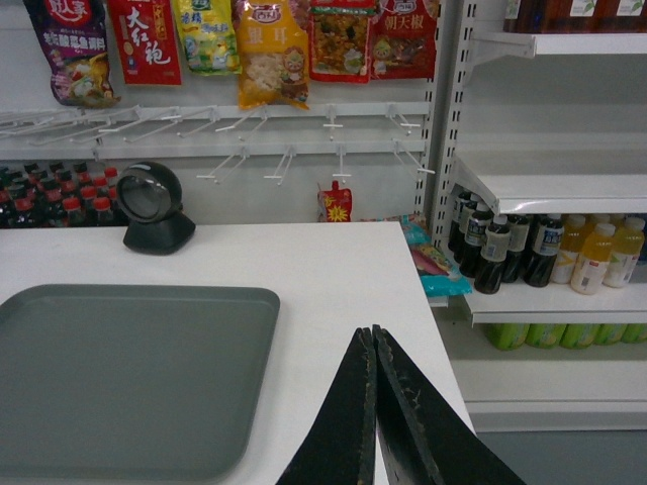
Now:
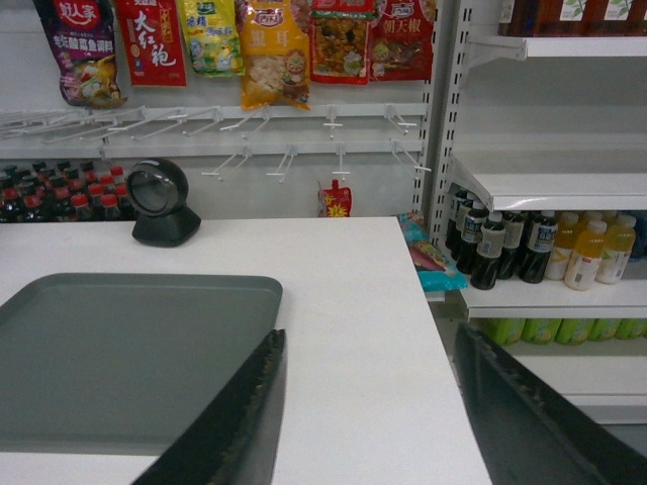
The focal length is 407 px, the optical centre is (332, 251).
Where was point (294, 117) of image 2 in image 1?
[293, 117]
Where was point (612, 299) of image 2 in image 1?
[619, 304]
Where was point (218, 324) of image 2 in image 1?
[212, 341]
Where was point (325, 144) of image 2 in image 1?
[324, 145]
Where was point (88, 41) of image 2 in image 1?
[79, 39]
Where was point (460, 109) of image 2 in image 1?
[464, 108]
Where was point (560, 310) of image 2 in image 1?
[566, 315]
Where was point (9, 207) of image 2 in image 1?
[0, 210]
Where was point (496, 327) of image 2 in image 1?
[500, 332]
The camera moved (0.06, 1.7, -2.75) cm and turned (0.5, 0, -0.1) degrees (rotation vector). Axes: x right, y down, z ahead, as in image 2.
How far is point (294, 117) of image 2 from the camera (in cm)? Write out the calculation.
Match in image 1: (293, 117)
Lens distortion: small
Without the rotation = (293, 117) rotated by (-0.5, 0, 0.1) degrees = (293, 121)
Disparity in y = 121 - 117 = 4 px, too small to triangulate
Depth by eye ≈ 106.5 cm
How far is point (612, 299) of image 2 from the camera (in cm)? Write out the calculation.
Match in image 1: (619, 304)
Lens distortion: small
Without the rotation = (619, 304) rotated by (-0.5, 0, 0.1) degrees = (619, 308)
Disparity in y = 308 - 299 = 9 px, too small to triangulate
Depth by eye ≈ 101.0 cm
